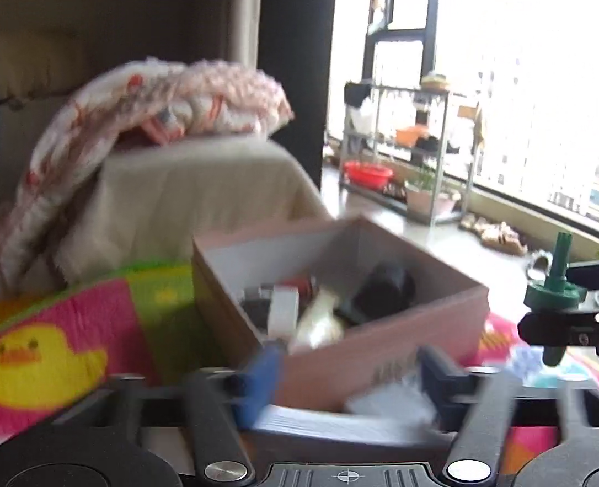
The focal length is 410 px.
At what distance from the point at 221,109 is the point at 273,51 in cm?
55.0

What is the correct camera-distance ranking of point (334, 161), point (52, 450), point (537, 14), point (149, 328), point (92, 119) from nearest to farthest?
point (52, 450), point (149, 328), point (92, 119), point (537, 14), point (334, 161)

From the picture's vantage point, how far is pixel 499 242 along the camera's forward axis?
75.52 inches

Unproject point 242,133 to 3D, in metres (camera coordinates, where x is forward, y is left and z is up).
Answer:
(0.583, 0.084, 0.159)

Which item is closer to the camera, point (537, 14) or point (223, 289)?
point (223, 289)

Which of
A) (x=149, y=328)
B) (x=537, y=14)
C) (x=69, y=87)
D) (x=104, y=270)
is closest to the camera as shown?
(x=149, y=328)

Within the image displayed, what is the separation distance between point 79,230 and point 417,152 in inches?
81.93

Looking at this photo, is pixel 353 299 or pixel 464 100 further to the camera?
pixel 464 100

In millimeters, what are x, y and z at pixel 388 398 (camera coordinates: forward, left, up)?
(261, -58, -105)

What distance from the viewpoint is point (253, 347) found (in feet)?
0.817

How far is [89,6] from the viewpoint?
932 mm

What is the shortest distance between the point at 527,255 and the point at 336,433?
2049mm

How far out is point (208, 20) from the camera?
2.587ft

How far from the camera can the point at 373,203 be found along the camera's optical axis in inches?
101.14

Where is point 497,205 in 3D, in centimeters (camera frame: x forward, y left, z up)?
(210.3, -109.5, 21.4)

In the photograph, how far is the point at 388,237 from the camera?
42.0cm

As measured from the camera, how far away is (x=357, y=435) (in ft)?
0.351

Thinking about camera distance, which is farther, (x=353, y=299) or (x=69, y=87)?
(x=69, y=87)

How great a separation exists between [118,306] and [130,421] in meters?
0.347

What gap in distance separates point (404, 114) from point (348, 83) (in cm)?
43.5

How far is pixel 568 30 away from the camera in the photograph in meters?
1.744

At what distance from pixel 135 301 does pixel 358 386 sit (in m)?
0.246

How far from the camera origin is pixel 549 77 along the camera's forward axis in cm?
194.8
